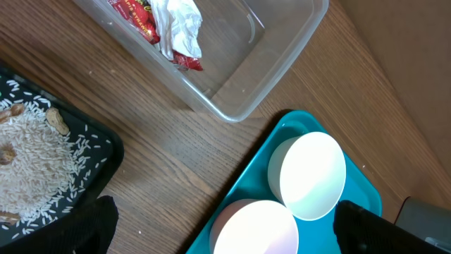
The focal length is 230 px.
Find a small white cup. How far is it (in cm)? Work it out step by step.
Position in the image: (307, 164)
Endpoints: (280, 201), (339, 145)
Apparent span = √((339 − 280)² + (201 − 145)²) = 81 px
True span ≈ 11.4 cm
Distance = focal length × true span ÷ apparent span = 230 × 11.4 ÷ 81 = 32.4 cm
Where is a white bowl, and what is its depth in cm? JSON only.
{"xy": [254, 229], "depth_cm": 30.3}
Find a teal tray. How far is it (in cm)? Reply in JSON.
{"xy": [298, 123], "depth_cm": 35.0}
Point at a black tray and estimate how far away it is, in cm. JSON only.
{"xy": [110, 151], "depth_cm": 24.1}
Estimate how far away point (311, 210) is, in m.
0.324
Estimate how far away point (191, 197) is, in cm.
28.6
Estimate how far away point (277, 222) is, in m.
0.304
